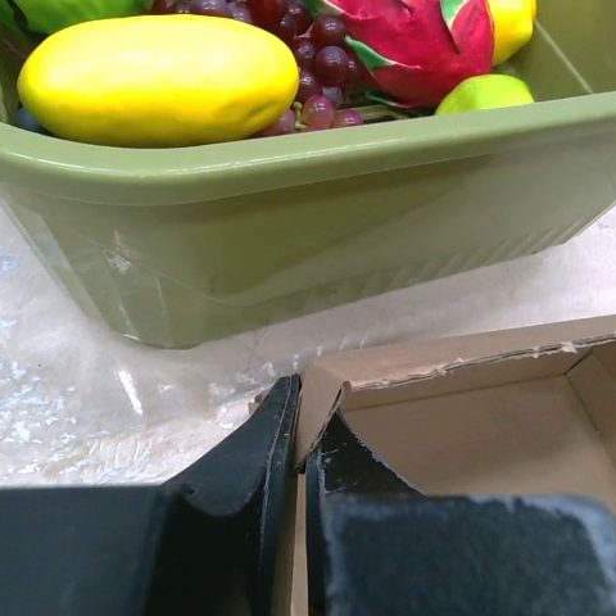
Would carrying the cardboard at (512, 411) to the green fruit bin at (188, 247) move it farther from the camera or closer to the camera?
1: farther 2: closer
2: closer
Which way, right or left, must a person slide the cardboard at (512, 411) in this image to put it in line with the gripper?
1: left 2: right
1: left
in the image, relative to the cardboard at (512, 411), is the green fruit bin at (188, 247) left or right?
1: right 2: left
2: left
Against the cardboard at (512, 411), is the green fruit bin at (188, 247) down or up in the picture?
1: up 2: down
1: up
